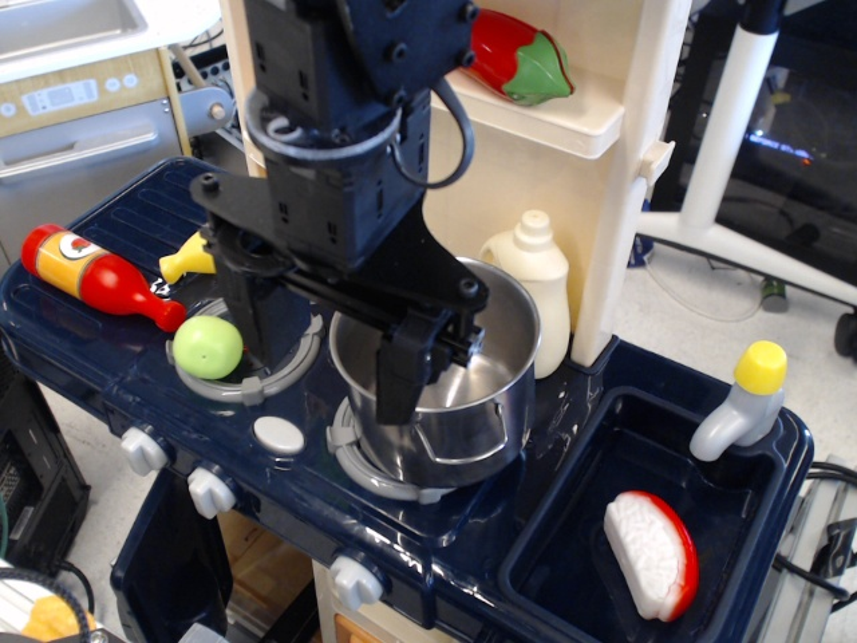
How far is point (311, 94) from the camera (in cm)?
18.9
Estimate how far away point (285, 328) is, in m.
0.295
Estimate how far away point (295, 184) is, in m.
0.217
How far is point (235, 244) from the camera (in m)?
0.258
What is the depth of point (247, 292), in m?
0.260
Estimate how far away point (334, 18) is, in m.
0.176
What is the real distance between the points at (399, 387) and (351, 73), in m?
0.101
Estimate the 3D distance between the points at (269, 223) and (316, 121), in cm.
5.8
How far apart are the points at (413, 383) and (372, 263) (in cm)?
3.9
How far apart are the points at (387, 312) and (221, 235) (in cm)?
6.4
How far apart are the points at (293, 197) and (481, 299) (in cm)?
5.9
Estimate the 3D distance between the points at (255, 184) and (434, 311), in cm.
7.2
